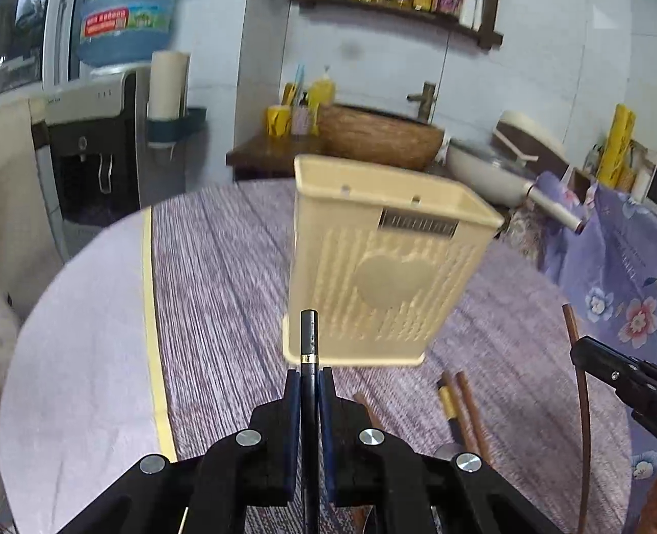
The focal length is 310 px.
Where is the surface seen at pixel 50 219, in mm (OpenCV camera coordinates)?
(-812, -169, 643)

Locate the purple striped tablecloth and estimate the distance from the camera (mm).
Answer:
(227, 282), 327 mm

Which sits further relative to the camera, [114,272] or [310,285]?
[114,272]

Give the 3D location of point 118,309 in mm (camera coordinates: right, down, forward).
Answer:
(-211, 38, 261)

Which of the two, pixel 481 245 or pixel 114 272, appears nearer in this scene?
pixel 481 245

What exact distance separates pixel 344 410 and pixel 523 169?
90.2cm

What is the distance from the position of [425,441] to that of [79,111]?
0.88 meters

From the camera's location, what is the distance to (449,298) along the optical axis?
0.754ft

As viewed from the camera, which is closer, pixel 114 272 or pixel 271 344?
pixel 271 344

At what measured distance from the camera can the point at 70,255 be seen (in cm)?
73.6

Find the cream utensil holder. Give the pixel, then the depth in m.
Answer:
(385, 271), 0.205 m

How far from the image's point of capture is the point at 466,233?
0.19 m

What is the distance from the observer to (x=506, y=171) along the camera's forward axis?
2.262 feet

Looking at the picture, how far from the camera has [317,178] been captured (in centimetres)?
22.7

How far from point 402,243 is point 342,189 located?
0.233ft

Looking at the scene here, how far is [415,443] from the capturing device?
0.21 metres

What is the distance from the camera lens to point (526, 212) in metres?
0.76

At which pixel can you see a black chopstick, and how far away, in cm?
[309, 335], 12.9 cm

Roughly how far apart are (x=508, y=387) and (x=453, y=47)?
116.4cm

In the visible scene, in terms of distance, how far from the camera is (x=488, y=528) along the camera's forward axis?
0.126ft
